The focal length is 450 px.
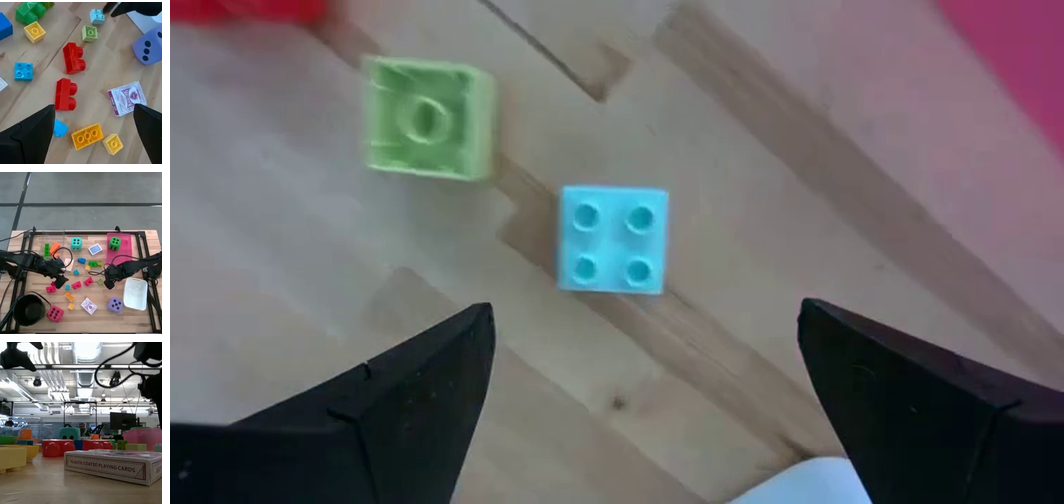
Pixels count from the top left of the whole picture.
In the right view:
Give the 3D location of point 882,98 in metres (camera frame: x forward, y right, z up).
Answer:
(0.143, 0.085, 0.047)

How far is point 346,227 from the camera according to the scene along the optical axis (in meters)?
0.16

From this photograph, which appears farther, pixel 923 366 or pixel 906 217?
pixel 906 217

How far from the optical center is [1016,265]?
0.495ft

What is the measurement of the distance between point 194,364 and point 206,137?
0.09 m

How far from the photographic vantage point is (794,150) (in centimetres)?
14.8

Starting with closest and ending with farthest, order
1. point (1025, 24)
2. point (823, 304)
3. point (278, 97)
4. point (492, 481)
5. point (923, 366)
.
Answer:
point (923, 366)
point (823, 304)
point (1025, 24)
point (278, 97)
point (492, 481)

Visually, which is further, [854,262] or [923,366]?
[854,262]

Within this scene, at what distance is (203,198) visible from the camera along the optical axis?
164 mm

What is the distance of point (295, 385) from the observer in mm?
177

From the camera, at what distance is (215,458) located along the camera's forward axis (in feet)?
0.13

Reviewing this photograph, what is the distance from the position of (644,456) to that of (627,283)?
0.253 ft

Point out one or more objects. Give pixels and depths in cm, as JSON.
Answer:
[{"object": "light green single-stud plastic block", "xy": [427, 119], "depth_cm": 13.4}, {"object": "small four-stud plastic block", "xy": [610, 240], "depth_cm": 13.7}]

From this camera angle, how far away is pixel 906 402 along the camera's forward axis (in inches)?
2.90

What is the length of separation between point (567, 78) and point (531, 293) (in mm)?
74

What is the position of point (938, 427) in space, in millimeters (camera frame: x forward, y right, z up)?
(67, 49, -27)

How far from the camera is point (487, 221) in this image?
159 millimetres

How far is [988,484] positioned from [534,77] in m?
0.15
